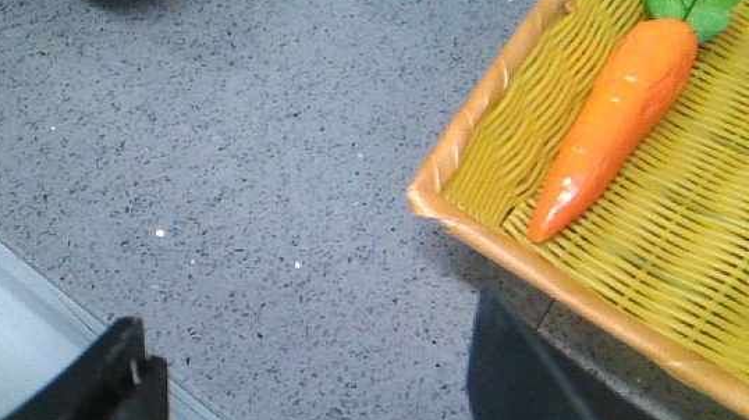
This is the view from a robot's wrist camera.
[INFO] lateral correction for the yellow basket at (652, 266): right
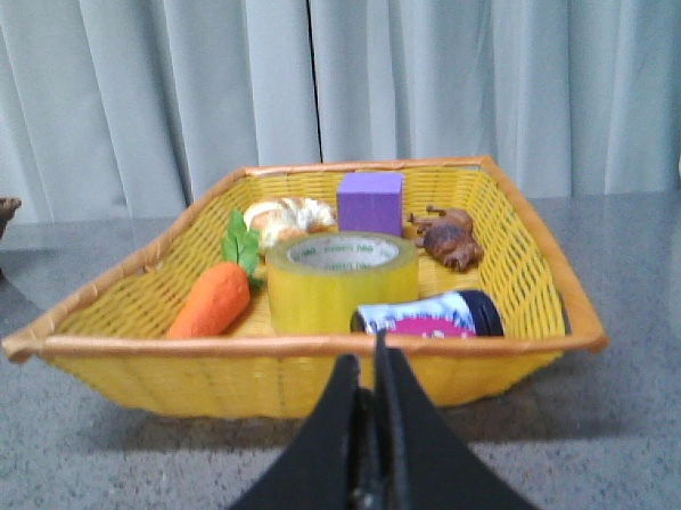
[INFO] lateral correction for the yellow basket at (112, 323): left
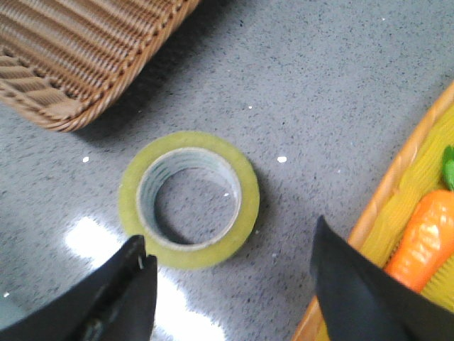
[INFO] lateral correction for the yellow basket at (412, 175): right
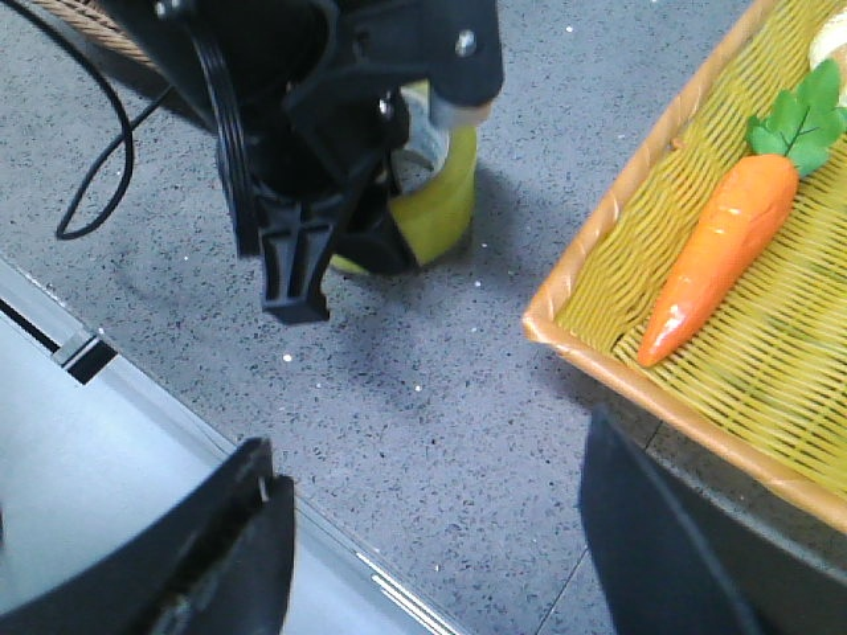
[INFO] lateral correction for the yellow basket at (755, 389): right
